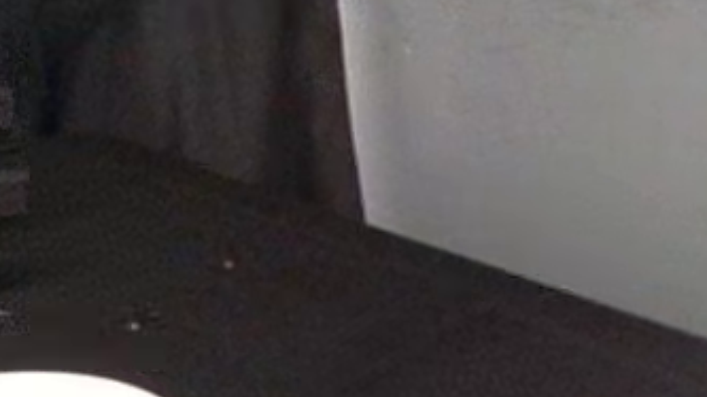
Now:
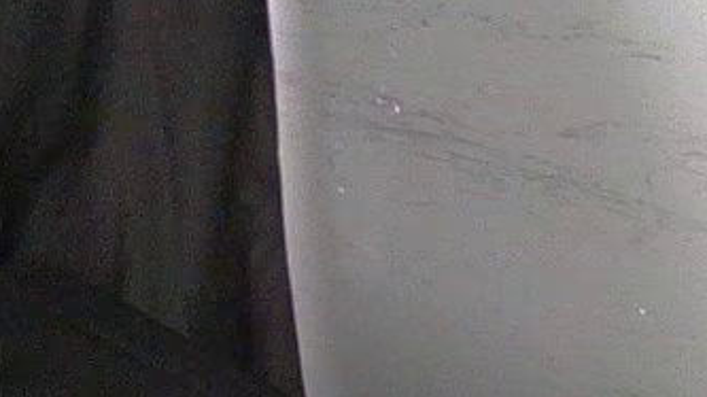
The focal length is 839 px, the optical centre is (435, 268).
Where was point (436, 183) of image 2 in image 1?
[514, 20]
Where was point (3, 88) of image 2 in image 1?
out of view
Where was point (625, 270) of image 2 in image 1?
out of view
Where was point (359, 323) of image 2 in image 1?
[433, 200]
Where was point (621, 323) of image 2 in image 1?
out of view
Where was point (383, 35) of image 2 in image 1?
out of view
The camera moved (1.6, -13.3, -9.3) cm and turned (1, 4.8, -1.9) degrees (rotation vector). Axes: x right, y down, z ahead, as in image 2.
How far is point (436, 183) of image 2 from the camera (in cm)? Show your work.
Match in image 1: (514, 20)
Lens distortion: small
With the camera's turn undone = (514, 20) rotated by (-1, -4.8, 1.9) degrees = (451, 39)
Disparity in y = 39 - 183 = -144 px
Pixels from centre = 39 - 268 = -229 px
Depth = (focal length · move down - pixels from centre · move ahead) / disparity = (839 · (-13.3) - (-229) · (-9.3)) / (-144) = (-11158.7 - 2129.7) / (-144) = -13288.4 / (-144) = 92.3 cm
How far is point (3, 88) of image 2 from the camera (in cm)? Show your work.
Match in image 1: out of view, so can't triangulate
Estimated depth ≈ 85.7 cm
